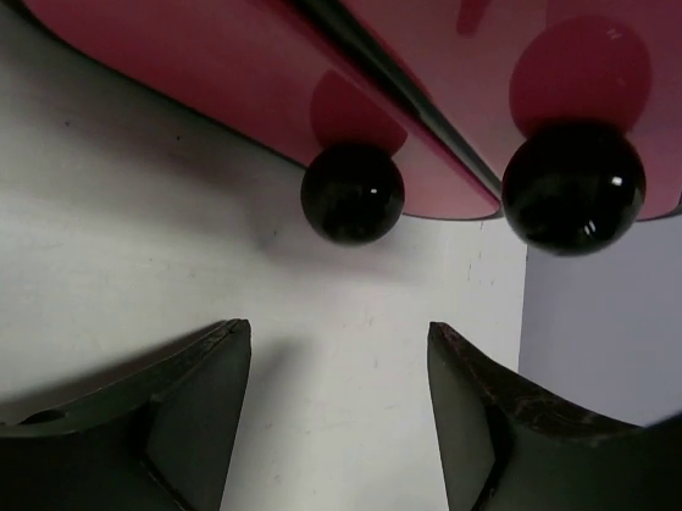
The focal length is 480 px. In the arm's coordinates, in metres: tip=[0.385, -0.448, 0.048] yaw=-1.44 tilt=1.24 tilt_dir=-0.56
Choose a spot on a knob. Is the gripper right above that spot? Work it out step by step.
Knob: pixel (572, 196)
Going straight down, the gripper lands at: (262, 324)
Error right in the image ≈ -0.016 m (measured parallel to the ground, though from here the point appears right of the landing spot)
Error up in the image ≈ 0.036 m
Image right, in the arm's axes = (cos(yaw), sin(yaw)) = (cos(-1.44), sin(-1.44)) = (0.130, -0.991)
Image up, in the arm's axes = (-sin(yaw), cos(yaw)) = (0.991, 0.130)
Move = error right × image right + error up × image up = -0.016 × (0.130, -0.991) + 0.036 × (0.991, 0.130) = (0.034, 0.021) m
Goal = tip + move = (0.385, -0.448) + (0.034, 0.021) = (0.419, -0.427) m
Length of the move = √(0.034² + 0.021²) = 0.040 m
Lined up (within 0.02 m)? 0.040 ≥ 0.02, so no
